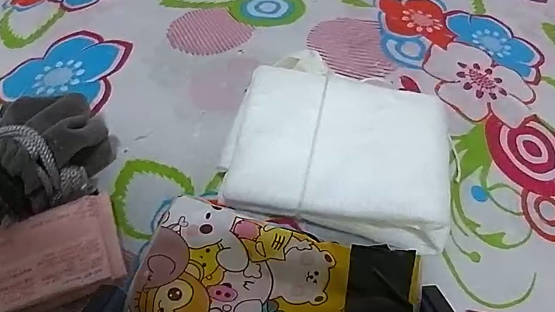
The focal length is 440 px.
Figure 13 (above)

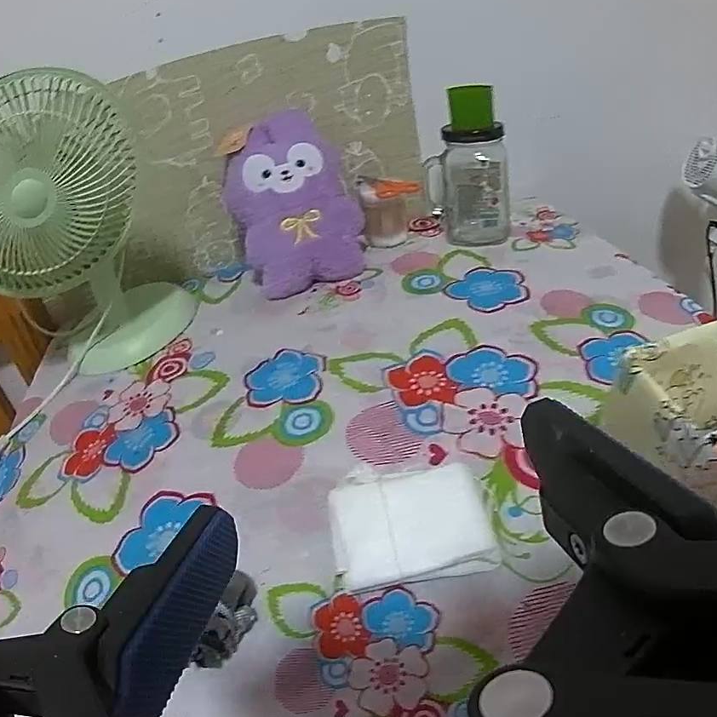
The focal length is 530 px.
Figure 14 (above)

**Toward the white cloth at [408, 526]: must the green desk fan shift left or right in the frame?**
Right

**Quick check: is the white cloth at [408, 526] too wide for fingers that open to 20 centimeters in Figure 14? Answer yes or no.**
No

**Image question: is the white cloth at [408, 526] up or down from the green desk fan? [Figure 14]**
Down

